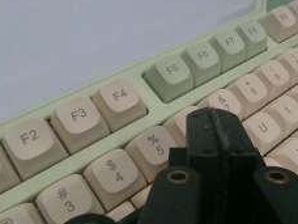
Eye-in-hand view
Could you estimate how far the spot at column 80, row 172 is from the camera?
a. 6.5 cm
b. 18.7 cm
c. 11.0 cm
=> c
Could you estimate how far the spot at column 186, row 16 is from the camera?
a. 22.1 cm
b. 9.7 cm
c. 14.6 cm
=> a
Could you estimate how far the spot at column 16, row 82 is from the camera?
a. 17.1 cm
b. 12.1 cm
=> a
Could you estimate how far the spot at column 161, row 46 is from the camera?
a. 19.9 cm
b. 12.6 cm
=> a
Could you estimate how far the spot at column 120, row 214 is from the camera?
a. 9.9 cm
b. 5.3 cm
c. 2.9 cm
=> a
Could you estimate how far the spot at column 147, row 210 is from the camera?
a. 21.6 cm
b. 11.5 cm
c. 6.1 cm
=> c
